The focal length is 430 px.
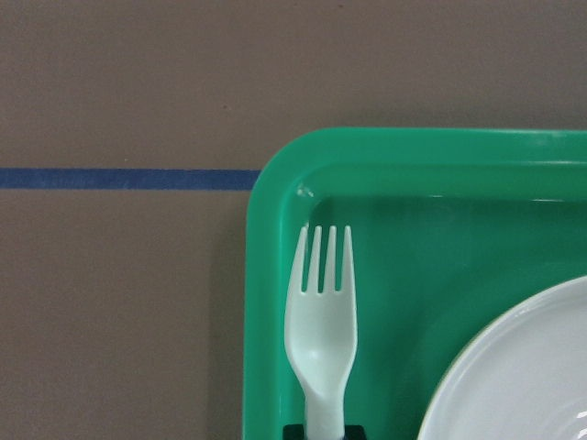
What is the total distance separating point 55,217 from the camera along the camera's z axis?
20.2cm

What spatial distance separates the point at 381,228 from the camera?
19.2cm

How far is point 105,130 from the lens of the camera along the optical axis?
202 millimetres

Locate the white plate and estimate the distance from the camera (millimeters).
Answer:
(523, 376), 183 millimeters

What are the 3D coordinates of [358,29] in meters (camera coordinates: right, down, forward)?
(0.030, -0.090, 0.199)

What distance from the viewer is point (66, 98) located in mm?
202

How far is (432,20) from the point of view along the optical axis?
0.649ft

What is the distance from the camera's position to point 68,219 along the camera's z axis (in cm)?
20.1

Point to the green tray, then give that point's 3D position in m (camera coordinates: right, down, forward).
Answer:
(266,275), at (-0.011, 0.021, 0.166)

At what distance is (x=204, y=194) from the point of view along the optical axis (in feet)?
0.655

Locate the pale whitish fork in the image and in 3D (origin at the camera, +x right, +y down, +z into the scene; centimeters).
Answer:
(320, 312), at (1.0, 3.4, 15.8)

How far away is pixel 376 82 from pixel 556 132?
0.258 feet

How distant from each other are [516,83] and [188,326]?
0.623 feet

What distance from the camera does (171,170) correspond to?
0.200 m

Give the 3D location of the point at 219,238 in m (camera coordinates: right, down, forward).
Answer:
(-0.035, 0.008, 0.199)

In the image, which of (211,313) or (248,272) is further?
(211,313)

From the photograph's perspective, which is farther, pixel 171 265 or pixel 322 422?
pixel 171 265

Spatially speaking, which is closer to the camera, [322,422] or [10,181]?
[322,422]

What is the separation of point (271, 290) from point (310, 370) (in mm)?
36

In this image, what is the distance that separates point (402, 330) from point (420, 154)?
81mm
